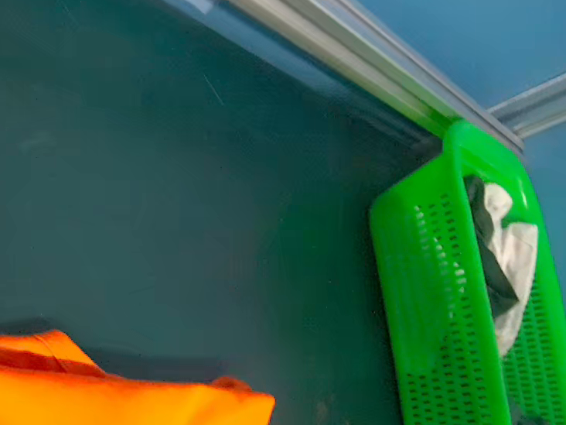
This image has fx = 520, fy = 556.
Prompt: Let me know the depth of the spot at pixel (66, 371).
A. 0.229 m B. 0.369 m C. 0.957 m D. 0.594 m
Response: A. 0.229 m

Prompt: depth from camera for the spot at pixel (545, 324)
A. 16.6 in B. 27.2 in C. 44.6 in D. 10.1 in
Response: B. 27.2 in

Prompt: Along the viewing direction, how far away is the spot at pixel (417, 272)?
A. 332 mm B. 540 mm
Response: B. 540 mm

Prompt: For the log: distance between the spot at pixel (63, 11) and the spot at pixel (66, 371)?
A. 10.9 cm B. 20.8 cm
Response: B. 20.8 cm

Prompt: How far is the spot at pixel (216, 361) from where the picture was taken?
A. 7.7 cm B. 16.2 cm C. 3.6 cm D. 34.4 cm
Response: D. 34.4 cm

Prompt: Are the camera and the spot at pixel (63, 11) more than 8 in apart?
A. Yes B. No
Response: A. Yes

